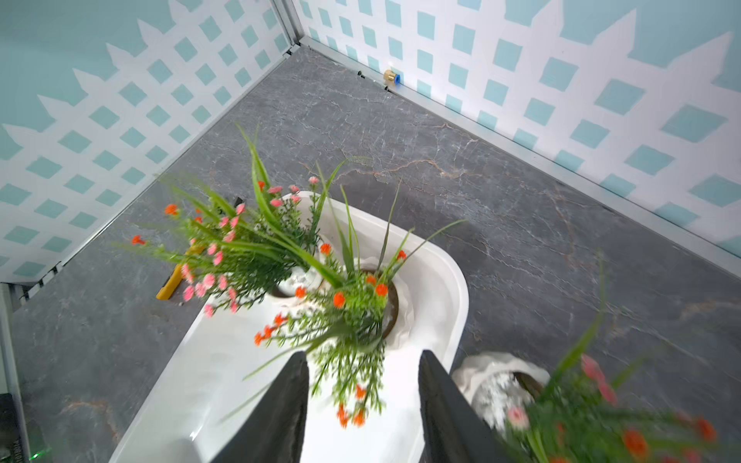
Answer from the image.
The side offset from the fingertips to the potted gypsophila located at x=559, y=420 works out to 11.0 cm to the right.
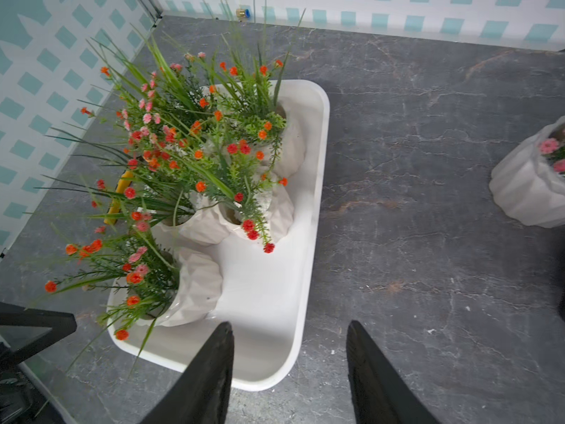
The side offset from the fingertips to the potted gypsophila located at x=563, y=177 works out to 24.6 cm to the right.
